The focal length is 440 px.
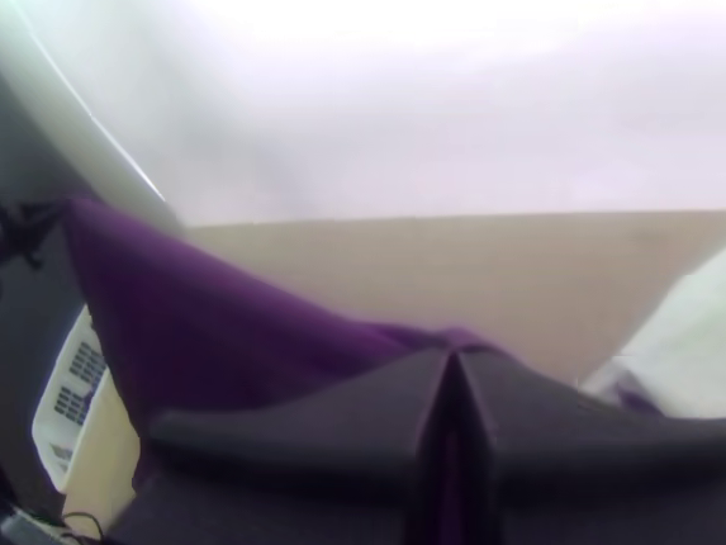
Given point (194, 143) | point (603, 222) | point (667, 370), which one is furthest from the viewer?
point (194, 143)

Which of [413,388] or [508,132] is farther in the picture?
[508,132]

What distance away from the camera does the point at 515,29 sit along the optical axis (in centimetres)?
40.9

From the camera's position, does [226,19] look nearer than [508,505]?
No

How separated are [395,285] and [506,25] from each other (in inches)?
13.22

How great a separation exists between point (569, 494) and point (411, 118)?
0.603 m

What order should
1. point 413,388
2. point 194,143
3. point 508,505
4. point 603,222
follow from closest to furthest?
point 508,505 → point 413,388 → point 603,222 → point 194,143

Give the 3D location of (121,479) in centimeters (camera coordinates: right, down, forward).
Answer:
(-42.9, 34.8, 59.5)

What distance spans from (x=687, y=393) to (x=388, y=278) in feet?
1.282

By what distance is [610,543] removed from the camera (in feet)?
0.099

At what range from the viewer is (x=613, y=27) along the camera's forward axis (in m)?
0.348

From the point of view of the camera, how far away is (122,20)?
653 millimetres

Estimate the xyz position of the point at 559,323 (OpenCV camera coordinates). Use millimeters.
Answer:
(190, 53, 394)

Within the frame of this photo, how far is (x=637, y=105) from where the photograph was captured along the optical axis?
0.405 meters

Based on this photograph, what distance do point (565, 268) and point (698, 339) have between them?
22.4 cm

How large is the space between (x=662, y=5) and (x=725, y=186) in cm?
26.7

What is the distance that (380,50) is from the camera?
512 millimetres

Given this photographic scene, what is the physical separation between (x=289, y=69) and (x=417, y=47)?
220 mm

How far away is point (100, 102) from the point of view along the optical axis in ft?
3.137

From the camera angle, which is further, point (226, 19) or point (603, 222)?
point (226, 19)

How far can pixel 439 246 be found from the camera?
535 millimetres

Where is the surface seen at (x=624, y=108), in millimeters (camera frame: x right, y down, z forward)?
(300, -194, 418)

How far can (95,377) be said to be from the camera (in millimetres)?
1049
